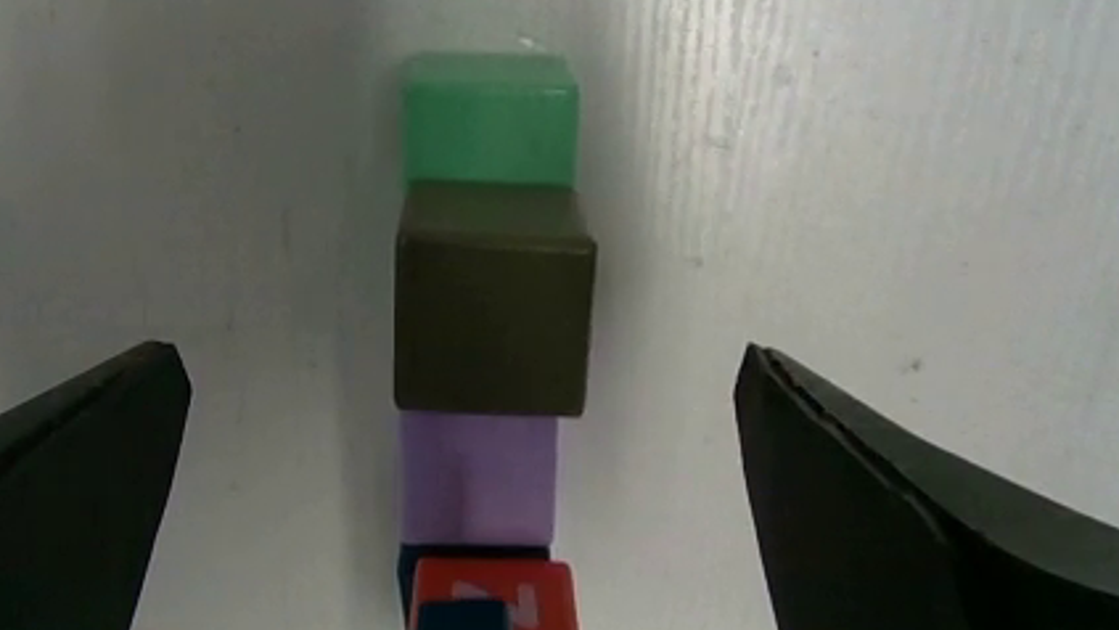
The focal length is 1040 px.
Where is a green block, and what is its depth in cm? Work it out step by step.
Location: (488, 120)
Endpoints: (403, 120), (578, 120)
Span in the image = 578 − 403 = 175 px
Real span ≈ 2.9 cm
Depth = focal length × real span / span in the image = 1040 × 2.9 / 175 = 17.2 cm
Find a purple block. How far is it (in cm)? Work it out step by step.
Location: (477, 472)
Endpoints: (403, 477), (554, 477)
Span in the image = 554 − 403 = 151 px
Real span ≈ 2.8 cm
Depth = focal length × real span / span in the image = 1040 × 2.8 / 151 = 19.3 cm
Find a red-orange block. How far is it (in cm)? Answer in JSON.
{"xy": [535, 586], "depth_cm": 19.0}
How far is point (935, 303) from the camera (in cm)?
21.6
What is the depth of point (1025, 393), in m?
0.223
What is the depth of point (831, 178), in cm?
20.6
